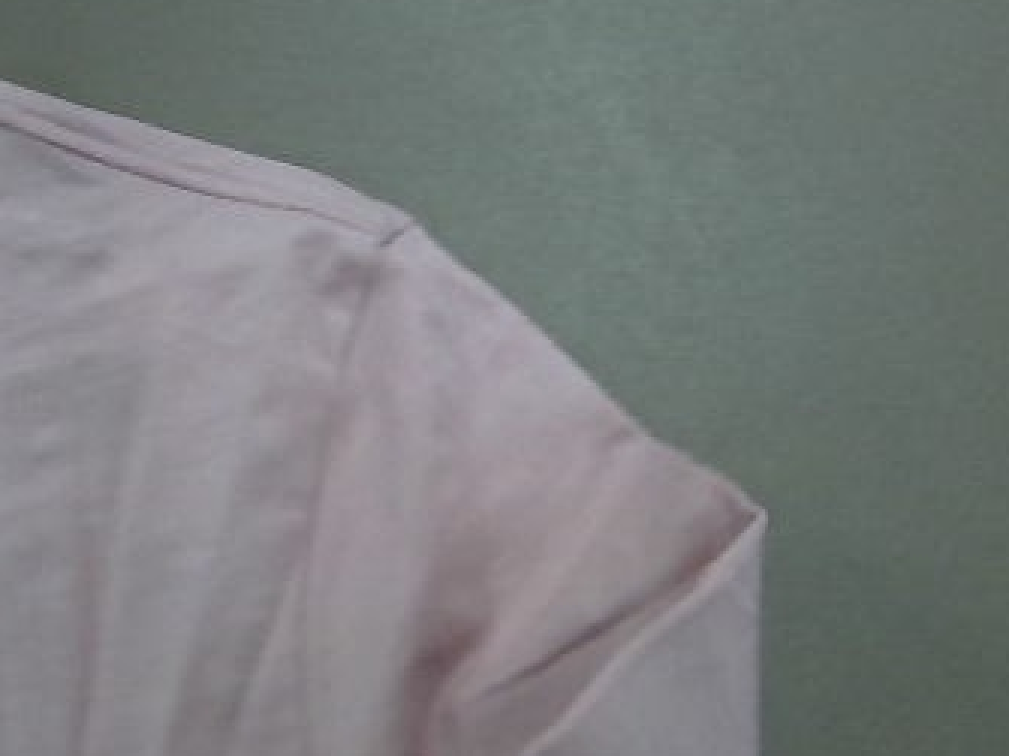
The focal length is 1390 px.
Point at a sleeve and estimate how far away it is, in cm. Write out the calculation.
Position in the image: (534, 579)
Opposite edges: (305, 630), (757, 633)
Apparent size = √((757 − 305)² + (633 − 630)²) = 452 px
True size ≈ 8.3 cm
Distance = focal length × true size / apparent size = 1390 × 8.3 / 452 = 25.5 cm
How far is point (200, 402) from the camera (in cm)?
27.2
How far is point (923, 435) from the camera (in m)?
0.271
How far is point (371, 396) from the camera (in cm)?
27.2
